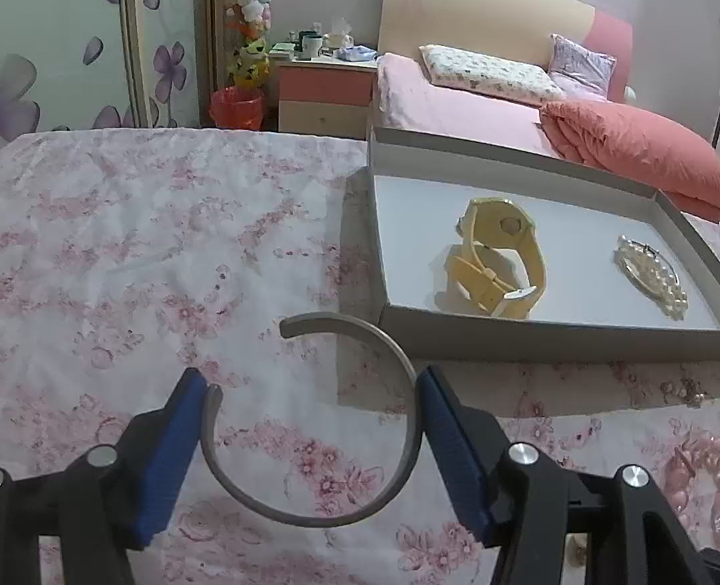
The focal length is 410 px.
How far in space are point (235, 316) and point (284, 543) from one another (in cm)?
11.6

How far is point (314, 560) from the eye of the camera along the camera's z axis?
126mm

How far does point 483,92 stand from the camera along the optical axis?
5.065ft

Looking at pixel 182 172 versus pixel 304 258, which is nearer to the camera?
pixel 304 258

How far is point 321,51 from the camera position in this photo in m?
1.68

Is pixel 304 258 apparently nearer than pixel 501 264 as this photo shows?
Yes

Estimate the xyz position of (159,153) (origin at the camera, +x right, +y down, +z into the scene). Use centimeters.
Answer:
(-17.8, -12.4, 32.2)

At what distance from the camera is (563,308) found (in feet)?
0.79

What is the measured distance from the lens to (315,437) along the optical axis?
16.4 centimetres

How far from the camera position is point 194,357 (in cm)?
18.2

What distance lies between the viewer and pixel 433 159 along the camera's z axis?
1.081 feet

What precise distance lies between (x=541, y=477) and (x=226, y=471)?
122 mm

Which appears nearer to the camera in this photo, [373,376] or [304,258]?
[373,376]

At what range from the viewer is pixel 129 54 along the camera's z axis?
1.07 metres

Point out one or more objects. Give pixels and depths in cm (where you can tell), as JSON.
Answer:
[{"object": "pearl bracelet", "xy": [650, 276]}, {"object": "grey tray", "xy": [549, 336], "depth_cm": 18.8}, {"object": "bedside cabinet", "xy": [325, 95], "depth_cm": 171.3}, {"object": "bed", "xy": [515, 111], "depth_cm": 146.5}, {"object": "open silver bangle", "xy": [348, 419]}, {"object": "yellow watch", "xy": [499, 260], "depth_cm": 26.5}]

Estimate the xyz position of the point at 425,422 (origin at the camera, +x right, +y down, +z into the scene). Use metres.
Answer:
(0.019, 0.037, 0.112)

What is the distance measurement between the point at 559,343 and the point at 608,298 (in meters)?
0.10

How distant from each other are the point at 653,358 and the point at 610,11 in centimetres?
243.6
